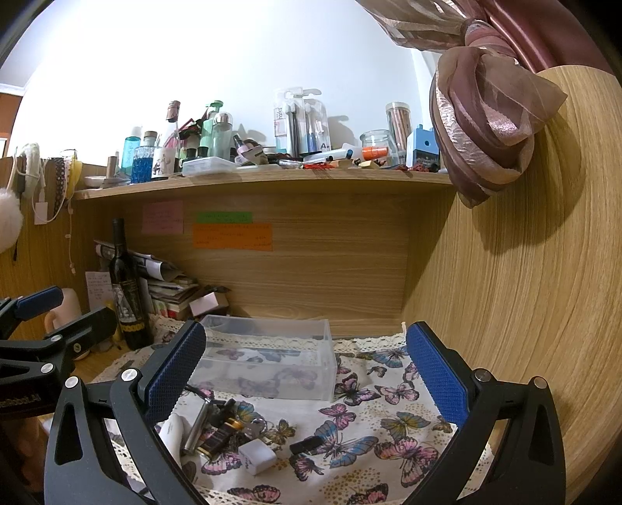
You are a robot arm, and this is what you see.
<question>How far from the camera would you say the empty box located at (272, 357) is?</question>
<answer>About 0.453 meters</answer>
<question>Estimate the camera's range to the spot at pixel (445, 256).</question>
<answer>About 0.342 meters</answer>
<question>Distance, the empty box located at (272, 357) to the spot at pixel (294, 117)?</question>
<answer>About 0.504 meters</answer>
<question>i need the depth for the spot at pixel (220, 172)</question>
<answer>About 0.310 meters</answer>
<question>i need the depth for the spot at pixel (297, 112)</question>
<answer>About 0.448 meters</answer>
<question>closer one? the spot at pixel (441, 336) / the spot at pixel (336, 109)</question>
<answer>The spot at pixel (441, 336)</answer>
